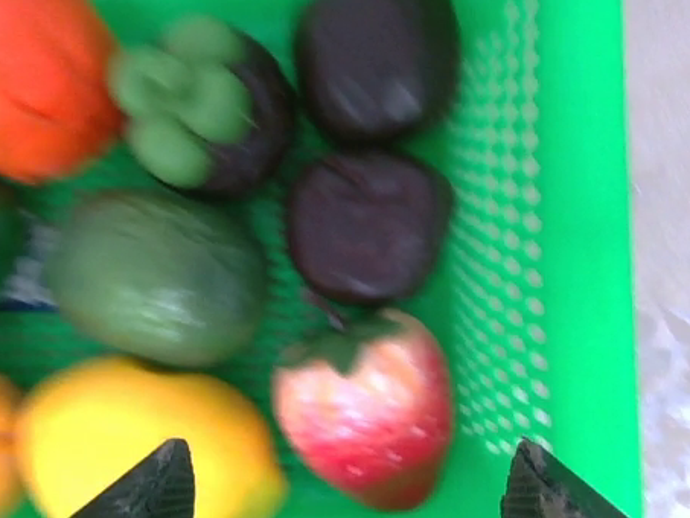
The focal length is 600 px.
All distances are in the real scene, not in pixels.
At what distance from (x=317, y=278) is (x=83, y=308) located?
75mm

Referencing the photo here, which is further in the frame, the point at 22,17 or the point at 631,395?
the point at 22,17

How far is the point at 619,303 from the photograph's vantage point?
14.0 centimetres

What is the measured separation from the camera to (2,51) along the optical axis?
177 mm

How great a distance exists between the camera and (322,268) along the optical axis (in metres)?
0.186

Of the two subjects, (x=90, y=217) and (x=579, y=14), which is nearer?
(x=579, y=14)

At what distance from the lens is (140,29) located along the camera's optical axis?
0.233 meters

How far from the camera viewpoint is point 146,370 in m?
0.191

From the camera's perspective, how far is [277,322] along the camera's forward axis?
0.227 m

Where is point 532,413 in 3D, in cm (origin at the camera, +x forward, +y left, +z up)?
(16.4, -5.2, -4.3)

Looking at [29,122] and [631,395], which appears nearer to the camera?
[631,395]

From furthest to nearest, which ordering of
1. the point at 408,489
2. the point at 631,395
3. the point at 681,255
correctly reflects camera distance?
the point at 681,255
the point at 408,489
the point at 631,395

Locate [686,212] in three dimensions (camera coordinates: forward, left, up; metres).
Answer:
(0.235, -0.135, 0.018)

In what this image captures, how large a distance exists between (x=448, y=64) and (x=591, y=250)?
3.19 inches

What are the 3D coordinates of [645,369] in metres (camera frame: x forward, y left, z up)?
(0.233, -0.118, -0.043)

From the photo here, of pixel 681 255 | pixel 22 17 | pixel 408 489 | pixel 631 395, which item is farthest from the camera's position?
pixel 681 255

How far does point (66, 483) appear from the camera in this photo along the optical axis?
0.602 ft

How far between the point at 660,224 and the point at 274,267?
0.499 feet

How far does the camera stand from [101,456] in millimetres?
181

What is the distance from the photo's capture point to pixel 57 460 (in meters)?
0.185

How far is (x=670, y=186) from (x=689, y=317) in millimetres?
52

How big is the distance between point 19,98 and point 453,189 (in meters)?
0.136

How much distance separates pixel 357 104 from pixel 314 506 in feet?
0.496
